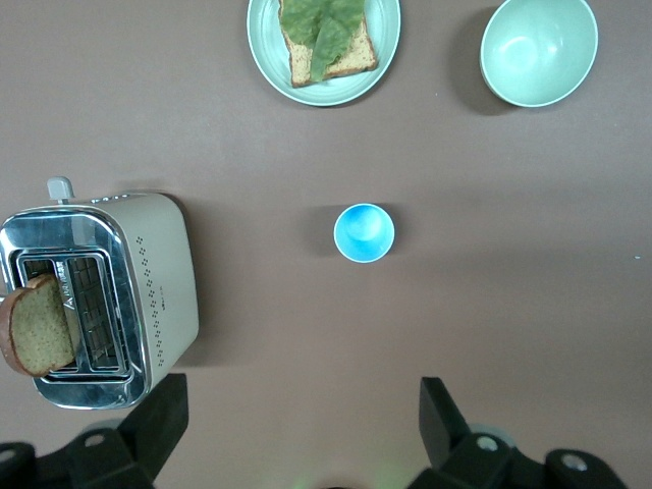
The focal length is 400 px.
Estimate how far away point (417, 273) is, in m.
0.60
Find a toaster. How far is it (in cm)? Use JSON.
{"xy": [103, 295], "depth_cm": 46.1}
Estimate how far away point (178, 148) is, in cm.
57.7
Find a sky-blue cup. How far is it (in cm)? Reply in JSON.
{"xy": [364, 232], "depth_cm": 58.5}
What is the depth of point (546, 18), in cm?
49.0
